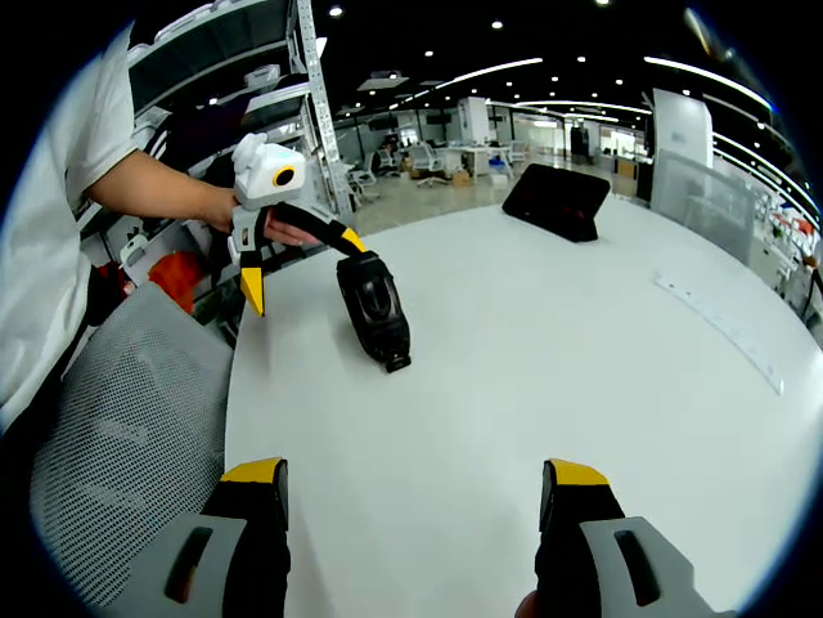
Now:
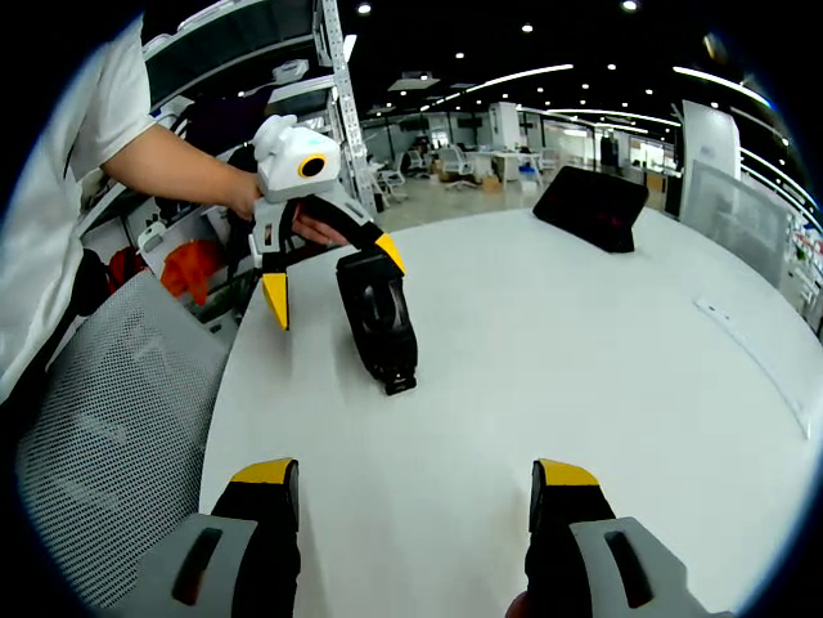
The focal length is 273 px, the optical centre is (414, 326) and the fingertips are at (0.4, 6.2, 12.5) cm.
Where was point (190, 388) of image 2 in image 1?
[202, 389]
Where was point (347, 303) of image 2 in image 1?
[347, 296]
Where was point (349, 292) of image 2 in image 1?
[348, 288]
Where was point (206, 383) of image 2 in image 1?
[216, 384]
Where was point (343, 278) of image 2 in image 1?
[343, 277]
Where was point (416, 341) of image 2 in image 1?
[407, 327]
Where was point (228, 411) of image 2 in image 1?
[241, 406]
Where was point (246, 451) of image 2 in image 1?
[261, 445]
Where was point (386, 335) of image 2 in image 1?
[383, 323]
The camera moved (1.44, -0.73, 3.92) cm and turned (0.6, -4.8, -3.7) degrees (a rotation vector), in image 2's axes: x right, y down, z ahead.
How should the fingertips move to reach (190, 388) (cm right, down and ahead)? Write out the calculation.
Same point in image 1: (202, 389)
Lens distortion: too large to triangulate
Depth: about 21.1 cm
Right of the camera: about -23.7 cm
Down from the camera: about 6.5 cm
Offset = (right, down, depth) - fingertips = (-23.7, 6.5, 21.1) - (0.4, 6.2, 12.5) = (-24.1, 0.3, 8.6) cm
Between the fingers? no
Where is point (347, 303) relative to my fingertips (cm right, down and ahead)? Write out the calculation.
Same point in image 1: (347, 296)
Lens distortion: small
Corrected for the turn = (347, 296) rotated by (-0.6, 4.8, 3.7) degrees = (373, 296)
Disparity in x = 373 - 347 = 26 px
Pixels from centre = 373 - 414 = -41 px
Depth = (focal length * move right - pixels from centre * move ahead) / disparity = (273 * 1.44 - (-41) * 3.92) / 26 = (393.12 - (-160.72)) / 26 = 553.84 / 26 = 21.3 cm
Right of the camera: about -5.4 cm
Down from the camera: about -1.9 cm
Offset = (right, down, depth) - fingertips = (-5.4, -1.9, 21.3) - (0.4, 6.2, 12.5) = (-5.8, -8.1, 8.8) cm
Between the fingers? no
